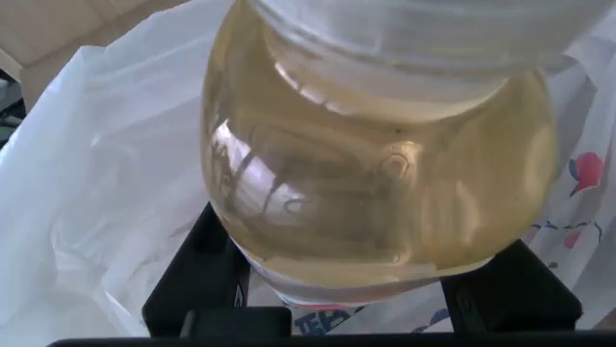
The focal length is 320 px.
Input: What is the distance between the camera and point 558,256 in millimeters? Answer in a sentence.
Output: That's 176 mm.
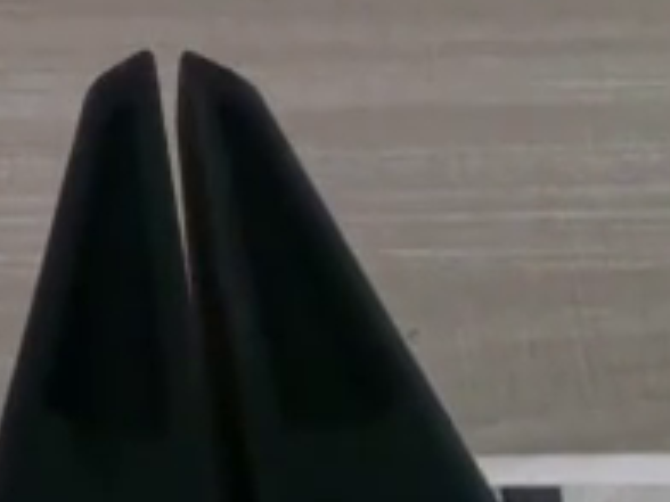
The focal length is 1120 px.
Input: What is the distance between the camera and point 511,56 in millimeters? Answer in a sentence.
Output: That's 416 mm.
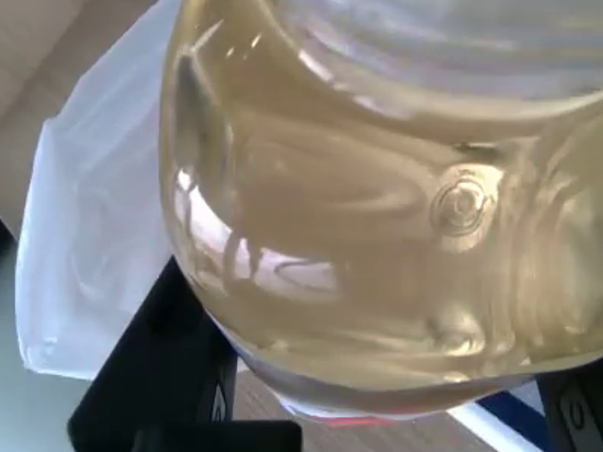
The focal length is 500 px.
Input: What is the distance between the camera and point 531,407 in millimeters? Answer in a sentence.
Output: That's 202 mm.
